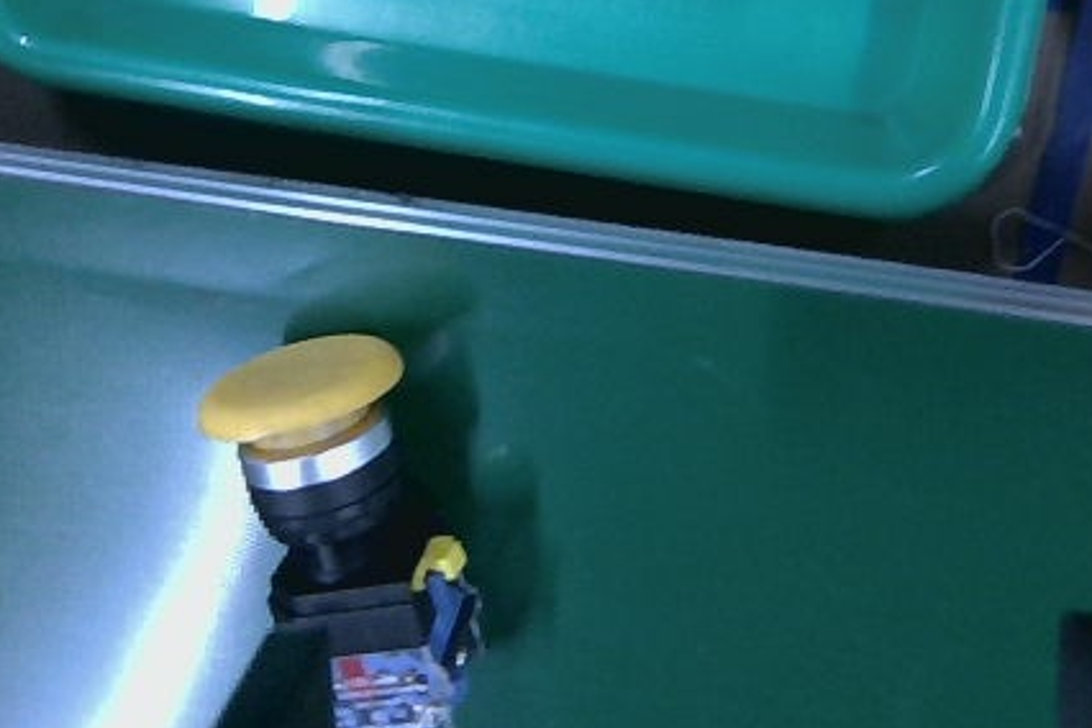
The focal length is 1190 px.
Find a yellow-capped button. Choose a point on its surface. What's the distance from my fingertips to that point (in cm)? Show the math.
Where the fingertips would meet: pixel (687, 647), depth ≈ 16.0 cm
Yellow-capped button: pixel (296, 396), depth ≈ 21.7 cm
Forward = object depth - fingertip depth = 21.7 - 16.0 = 5.7 cm
Right of the fingertips ≈ -6.7 cm
Down from the fingertips ≈ -2.5 cm
Straight-line distance = sqrt(forward^2 + right^2 + down^2) = sqrt(5.7^2 + (-6.7)^2 + (-2.5)^2) = 9.1 cm
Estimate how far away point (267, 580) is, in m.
0.255
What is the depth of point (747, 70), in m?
0.285
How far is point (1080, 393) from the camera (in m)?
0.223
